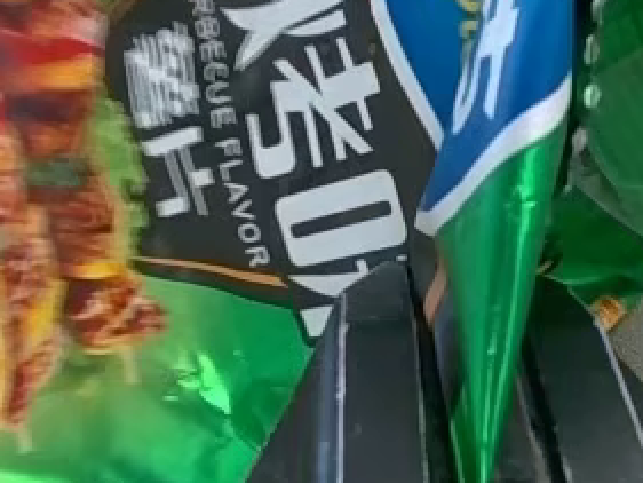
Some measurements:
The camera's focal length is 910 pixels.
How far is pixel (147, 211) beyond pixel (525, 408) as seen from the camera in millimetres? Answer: Roughly 59 mm.
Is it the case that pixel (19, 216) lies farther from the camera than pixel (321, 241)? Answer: yes
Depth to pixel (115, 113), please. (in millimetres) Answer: The camera is 131 mm from pixel (115, 113).
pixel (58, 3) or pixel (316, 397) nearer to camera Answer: Pixel (316, 397).
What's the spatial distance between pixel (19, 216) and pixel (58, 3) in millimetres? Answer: About 34 mm.
